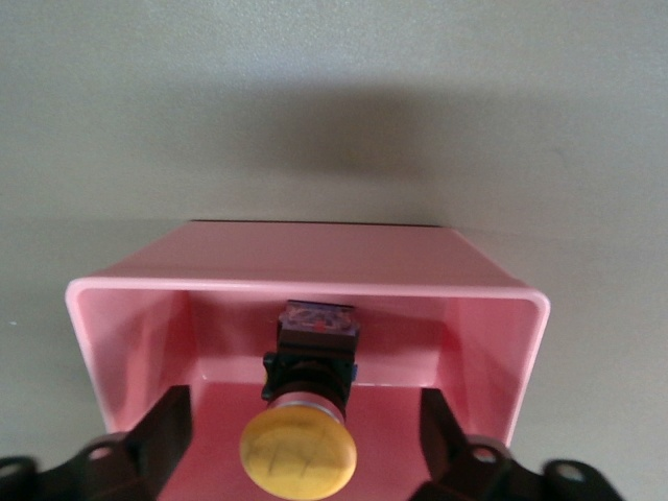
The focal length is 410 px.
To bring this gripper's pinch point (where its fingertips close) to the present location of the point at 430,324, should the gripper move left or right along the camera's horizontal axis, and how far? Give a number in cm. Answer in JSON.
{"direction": "right", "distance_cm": 5.9}

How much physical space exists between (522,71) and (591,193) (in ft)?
0.210

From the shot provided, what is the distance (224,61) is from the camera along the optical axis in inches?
6.21

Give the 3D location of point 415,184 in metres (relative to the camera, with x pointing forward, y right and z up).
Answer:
(0.178, 0.035, 0.030)

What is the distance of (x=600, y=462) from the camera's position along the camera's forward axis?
0.248 meters

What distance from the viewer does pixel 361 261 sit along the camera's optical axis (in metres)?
0.140

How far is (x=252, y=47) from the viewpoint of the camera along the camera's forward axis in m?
0.156

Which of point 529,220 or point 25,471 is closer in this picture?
point 25,471

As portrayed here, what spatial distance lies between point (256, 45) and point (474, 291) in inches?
4.81

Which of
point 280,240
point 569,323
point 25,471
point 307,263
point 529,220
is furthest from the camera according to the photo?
point 569,323

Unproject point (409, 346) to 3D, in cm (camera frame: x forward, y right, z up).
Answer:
(21.1, 3.8, -4.9)

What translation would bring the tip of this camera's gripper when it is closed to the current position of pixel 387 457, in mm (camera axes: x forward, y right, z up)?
(25, 35, -37)

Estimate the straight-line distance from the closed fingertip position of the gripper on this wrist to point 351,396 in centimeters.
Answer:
5.9

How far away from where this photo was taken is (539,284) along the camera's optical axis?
198mm

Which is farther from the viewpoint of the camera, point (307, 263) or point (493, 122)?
point (493, 122)

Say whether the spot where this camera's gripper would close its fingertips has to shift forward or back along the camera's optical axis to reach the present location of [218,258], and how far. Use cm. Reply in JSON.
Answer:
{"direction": "back", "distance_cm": 2.5}

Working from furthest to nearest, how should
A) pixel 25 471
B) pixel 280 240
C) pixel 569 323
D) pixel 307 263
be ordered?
pixel 569 323 → pixel 280 240 → pixel 307 263 → pixel 25 471

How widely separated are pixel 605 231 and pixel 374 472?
0.154m

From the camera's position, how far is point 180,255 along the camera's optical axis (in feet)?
0.466

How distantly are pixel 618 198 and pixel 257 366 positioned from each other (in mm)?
193

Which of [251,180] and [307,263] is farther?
[251,180]

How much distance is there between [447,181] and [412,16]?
0.066 meters

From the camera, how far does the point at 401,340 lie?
8.27 inches

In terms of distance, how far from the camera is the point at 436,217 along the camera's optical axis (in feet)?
0.605

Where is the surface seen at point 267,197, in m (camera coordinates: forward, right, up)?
(0.181, -0.031, 0.024)

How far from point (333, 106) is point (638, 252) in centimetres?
15.9

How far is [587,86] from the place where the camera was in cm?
16.1
